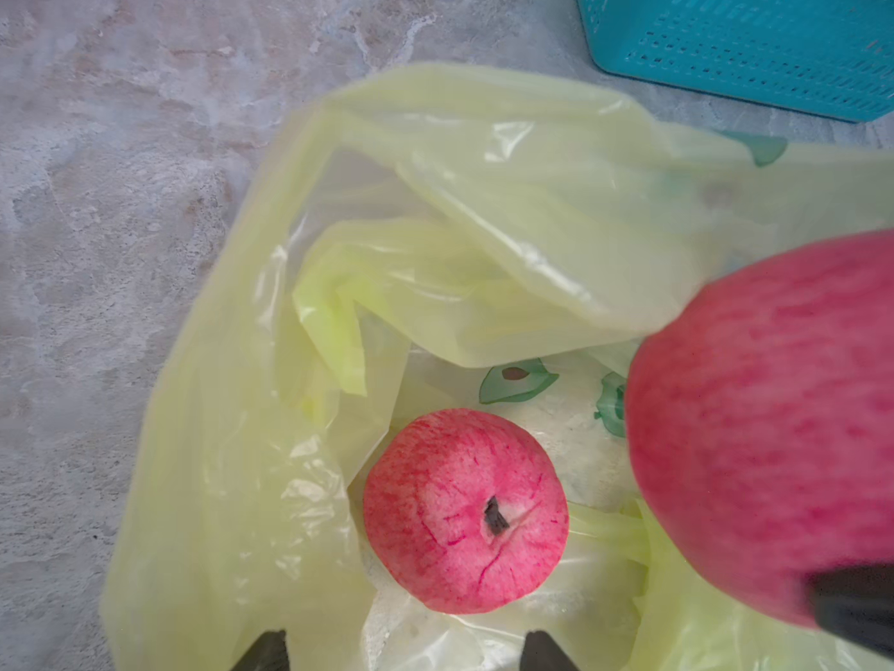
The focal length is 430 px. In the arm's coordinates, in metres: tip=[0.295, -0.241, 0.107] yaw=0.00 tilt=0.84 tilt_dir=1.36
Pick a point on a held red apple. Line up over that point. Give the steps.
Held red apple: at (842, 410)
Going straight down, the gripper lands at: (360, 604)
Gap right in the image ≈ 0.079 m
Gap up in the image ≈ 0.042 m
Image right, in the arm's axes = (cos(yaw), sin(yaw)) = (cos(0.00), sin(0.00)) = (1.000, 0.000)
Image up, in the arm's axes = (-sin(yaw), cos(yaw)) = (0.000, 1.000)
Move = gap right × image right + gap up × image up = 0.079 × (1.000, 0.000) + 0.042 × (0.000, 1.000) = (0.079, 0.042) m
New position = tip + move = (0.295, -0.241) + (0.079, 0.042) = (0.374, -0.199) m
Length of the move = √(0.079² + 0.042²) = 0.089 m
Lined up before moving (within 0.02 m)? 0.089 ≥ 0.02, so no
